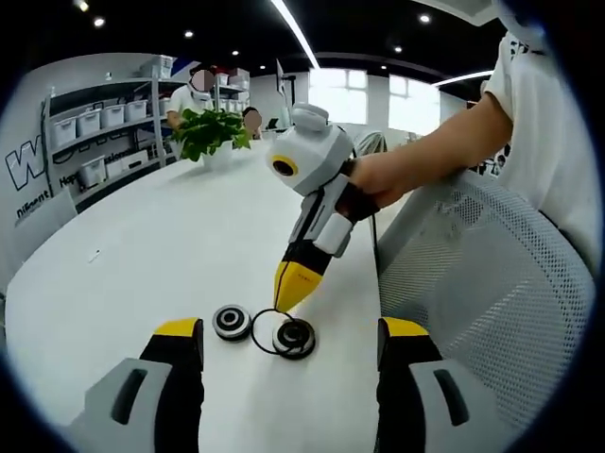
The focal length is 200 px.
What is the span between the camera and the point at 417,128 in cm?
451.1

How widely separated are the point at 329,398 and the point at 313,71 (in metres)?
6.310

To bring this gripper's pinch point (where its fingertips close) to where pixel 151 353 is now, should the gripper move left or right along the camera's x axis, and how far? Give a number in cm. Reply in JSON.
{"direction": "left", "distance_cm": 6.4}

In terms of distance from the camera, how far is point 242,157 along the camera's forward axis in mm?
1055

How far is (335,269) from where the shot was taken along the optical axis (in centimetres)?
28.5

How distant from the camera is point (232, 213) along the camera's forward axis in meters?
0.441

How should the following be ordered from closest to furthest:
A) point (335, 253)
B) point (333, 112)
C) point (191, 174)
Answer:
point (335, 253), point (191, 174), point (333, 112)

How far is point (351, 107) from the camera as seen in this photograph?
4693mm

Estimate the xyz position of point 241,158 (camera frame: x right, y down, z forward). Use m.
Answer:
(-0.316, -0.403, 1.036)

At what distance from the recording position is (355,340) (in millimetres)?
186

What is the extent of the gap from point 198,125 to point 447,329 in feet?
2.966

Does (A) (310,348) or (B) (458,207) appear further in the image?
(B) (458,207)

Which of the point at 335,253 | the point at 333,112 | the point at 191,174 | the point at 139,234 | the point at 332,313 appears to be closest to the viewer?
the point at 335,253

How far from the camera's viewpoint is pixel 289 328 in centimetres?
18.3

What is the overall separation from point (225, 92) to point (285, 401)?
15.643ft

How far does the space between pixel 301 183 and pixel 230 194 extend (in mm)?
394

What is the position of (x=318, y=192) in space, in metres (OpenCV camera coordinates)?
(0.021, -0.040, 0.207)

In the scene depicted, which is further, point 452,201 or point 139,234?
point 139,234

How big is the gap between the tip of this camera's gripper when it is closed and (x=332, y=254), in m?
0.070

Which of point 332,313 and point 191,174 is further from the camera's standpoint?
point 191,174

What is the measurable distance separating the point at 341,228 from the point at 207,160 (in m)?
0.826

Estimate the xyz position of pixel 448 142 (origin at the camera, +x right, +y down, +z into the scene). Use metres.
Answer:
(0.194, -0.114, 0.186)

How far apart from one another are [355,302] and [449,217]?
165 millimetres

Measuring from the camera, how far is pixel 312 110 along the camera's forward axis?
0.536 feet

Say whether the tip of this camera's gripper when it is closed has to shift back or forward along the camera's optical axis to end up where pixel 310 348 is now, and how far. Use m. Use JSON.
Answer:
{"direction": "forward", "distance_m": 0.055}

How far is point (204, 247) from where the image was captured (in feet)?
1.074

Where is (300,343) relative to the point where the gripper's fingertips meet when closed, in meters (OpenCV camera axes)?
(-0.002, 0.049, 0.054)
